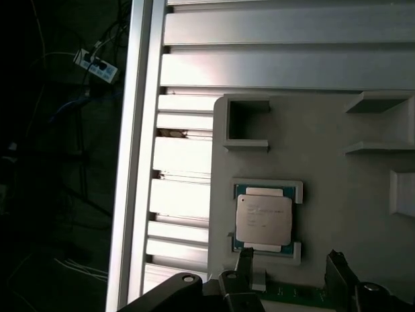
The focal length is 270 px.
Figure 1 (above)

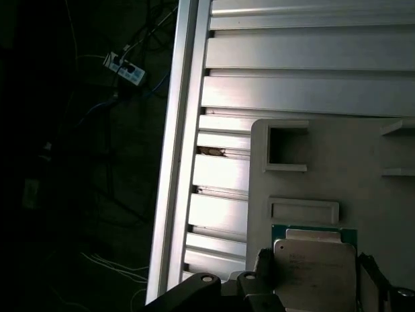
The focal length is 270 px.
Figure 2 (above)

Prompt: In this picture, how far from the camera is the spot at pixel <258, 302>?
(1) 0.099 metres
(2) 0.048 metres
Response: (1)

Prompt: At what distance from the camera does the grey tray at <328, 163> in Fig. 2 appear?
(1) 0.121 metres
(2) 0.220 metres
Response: (2)

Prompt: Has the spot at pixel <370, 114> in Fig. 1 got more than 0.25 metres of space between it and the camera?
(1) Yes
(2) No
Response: (2)

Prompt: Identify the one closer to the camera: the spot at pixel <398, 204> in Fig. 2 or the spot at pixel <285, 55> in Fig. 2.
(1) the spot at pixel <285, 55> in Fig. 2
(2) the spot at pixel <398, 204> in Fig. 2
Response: (2)

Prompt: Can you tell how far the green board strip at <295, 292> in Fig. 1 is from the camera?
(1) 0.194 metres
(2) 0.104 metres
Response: (1)

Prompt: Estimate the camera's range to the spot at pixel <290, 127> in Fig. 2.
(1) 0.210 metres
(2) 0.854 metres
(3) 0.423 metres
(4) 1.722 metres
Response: (1)

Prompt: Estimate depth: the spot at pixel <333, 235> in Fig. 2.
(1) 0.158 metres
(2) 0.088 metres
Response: (1)

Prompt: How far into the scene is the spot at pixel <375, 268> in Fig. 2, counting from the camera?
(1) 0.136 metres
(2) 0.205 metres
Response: (1)

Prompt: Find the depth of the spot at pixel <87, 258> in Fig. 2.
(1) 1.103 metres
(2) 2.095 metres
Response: (1)

